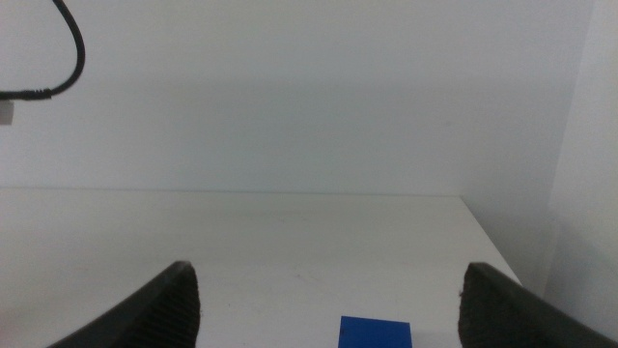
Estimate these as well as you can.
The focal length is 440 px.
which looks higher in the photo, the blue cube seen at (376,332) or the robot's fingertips The robot's fingertips
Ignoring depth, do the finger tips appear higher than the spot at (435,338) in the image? Yes
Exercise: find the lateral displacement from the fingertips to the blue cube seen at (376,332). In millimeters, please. Right 45 mm
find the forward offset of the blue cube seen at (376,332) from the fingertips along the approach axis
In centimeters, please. 16.7 cm
